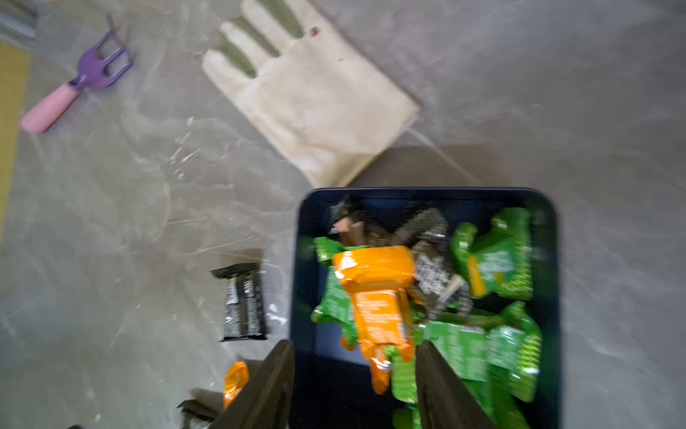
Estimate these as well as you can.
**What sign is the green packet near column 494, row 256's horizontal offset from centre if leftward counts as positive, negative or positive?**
negative

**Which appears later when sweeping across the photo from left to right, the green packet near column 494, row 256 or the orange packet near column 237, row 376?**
the green packet

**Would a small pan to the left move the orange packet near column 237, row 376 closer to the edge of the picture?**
no

